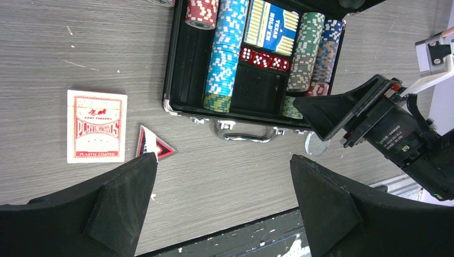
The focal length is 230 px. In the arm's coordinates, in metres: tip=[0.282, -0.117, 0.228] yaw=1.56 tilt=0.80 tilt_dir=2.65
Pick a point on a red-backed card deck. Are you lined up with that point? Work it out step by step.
Red-backed card deck: at (97, 109)
Where the gripper would land if it went straight down: (160, 117)
Offset right in the picture ≈ -0.080 m
Offset up in the picture ≈ 0.017 m
Picture right, in the arm's axes = (cos(yaw), sin(yaw)) = (cos(1.56), sin(1.56)) = (0.011, 1.000)
Picture up, in the arm's axes = (-sin(yaw), cos(yaw)) = (-1.000, 0.011)
Move = offset right × picture right + offset up × picture up = -0.080 × (0.011, 1.000) + 0.017 × (-1.000, 0.011) = (-0.018, -0.080) m
Target = tip + move = (0.282, -0.117) + (-0.018, -0.080) = (0.264, -0.197) m
Distance to move = √((-0.018)² + (-0.080)²) = 0.082 m
Lined up (within 0.02 m)? 0.082 ≥ 0.02, so no
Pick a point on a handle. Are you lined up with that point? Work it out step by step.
Handle: at (224, 125)
Where the gripper would land if it went straight down: (160, 117)
Offset right in the picture ≈ 0.089 m
Offset up in the picture ≈ -0.014 m
Picture right, in the arm's axes = (cos(yaw), sin(yaw)) = (cos(1.56), sin(1.56)) = (0.011, 1.000)
Picture up, in the arm's axes = (-sin(yaw), cos(yaw)) = (-1.000, 0.011)
Move = offset right × picture right + offset up × picture up = 0.089 × (0.011, 1.000) + (-0.014) × (-1.000, 0.011) = (0.015, 0.089) m
Target = tip + move = (0.282, -0.117) + (0.015, 0.089) = (0.297, -0.028) m
Distance to move = √(0.015² + 0.089²) = 0.090 m
Lined up (within 0.02 m)? 0.090 ≥ 0.02, so no
